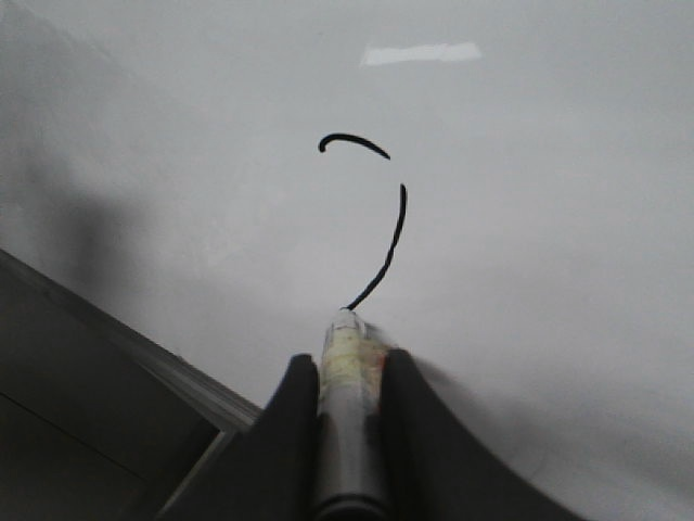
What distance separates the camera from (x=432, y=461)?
73 millimetres

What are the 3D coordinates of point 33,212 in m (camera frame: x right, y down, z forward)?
(-0.253, -0.030, 0.427)

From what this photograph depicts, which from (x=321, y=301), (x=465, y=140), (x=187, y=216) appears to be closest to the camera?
(x=465, y=140)

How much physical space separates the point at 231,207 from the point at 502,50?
0.143m

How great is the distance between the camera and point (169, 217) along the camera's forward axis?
0.938ft

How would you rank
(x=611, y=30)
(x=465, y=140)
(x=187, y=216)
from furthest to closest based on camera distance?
(x=187, y=216)
(x=465, y=140)
(x=611, y=30)

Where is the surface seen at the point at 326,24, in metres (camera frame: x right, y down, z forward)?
(-0.008, -0.077, 0.183)

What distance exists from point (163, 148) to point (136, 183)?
0.043 meters

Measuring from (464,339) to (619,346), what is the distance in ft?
0.159

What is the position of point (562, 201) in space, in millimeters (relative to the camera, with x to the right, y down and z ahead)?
(59, -13, 150)

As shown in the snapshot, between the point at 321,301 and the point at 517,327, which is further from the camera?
the point at 321,301

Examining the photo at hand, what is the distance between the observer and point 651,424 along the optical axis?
0.154 meters

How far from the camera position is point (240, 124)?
0.226 metres

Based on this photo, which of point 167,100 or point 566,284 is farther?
point 167,100

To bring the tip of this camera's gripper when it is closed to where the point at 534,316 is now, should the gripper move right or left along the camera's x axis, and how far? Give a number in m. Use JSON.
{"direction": "right", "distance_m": 0.056}

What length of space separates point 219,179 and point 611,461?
19.0cm

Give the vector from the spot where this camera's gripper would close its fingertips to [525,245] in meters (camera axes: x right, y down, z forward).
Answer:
(0.052, -0.033, 0.043)

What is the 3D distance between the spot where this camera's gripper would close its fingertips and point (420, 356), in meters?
0.086

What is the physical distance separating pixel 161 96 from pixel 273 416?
0.215m

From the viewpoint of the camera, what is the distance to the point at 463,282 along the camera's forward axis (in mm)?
177

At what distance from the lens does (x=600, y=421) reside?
6.42 inches

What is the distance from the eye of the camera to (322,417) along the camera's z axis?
9.7 cm

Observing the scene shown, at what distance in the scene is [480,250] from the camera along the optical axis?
170 mm

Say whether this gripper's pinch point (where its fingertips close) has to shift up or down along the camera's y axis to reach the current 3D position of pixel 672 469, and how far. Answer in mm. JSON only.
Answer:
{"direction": "down", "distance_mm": 31}

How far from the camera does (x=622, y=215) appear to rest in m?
0.141

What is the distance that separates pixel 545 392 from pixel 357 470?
11.1 cm

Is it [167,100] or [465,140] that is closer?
[465,140]
